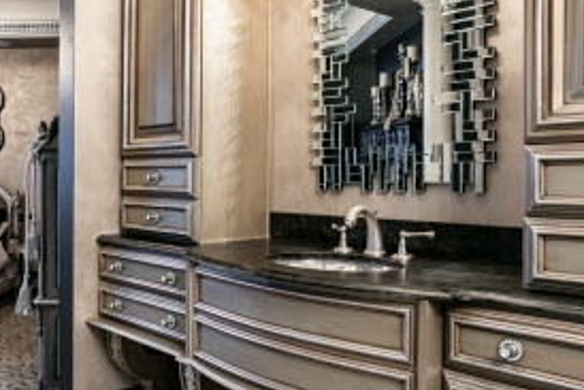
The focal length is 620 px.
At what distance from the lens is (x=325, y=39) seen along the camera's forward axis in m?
2.55

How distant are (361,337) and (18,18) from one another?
256 inches

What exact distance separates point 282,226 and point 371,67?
29.6 inches

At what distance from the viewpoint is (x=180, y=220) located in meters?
2.35

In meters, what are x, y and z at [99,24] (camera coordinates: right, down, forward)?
(-0.82, -0.72, 2.52)

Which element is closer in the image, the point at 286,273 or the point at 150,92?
the point at 286,273

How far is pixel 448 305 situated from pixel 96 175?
62.2 inches

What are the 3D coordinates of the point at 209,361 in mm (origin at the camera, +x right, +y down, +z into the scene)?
(-274, 544, 1998)

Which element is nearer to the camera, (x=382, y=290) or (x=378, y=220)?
(x=382, y=290)

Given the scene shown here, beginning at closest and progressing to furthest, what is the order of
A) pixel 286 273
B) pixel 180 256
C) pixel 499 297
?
pixel 499 297 < pixel 286 273 < pixel 180 256

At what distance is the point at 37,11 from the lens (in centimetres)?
667

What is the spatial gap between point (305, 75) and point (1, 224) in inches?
221

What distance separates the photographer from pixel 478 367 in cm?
148

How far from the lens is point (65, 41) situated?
2500mm

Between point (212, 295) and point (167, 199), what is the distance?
0.55m

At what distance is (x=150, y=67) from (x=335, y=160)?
0.84m

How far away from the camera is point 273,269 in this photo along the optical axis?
178cm

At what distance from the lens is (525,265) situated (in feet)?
5.15

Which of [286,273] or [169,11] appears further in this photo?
[169,11]

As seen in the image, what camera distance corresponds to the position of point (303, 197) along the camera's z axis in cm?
264

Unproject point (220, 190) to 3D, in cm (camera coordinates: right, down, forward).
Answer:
(-29, -2, 242)

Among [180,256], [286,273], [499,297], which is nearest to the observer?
[499,297]

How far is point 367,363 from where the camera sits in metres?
1.58
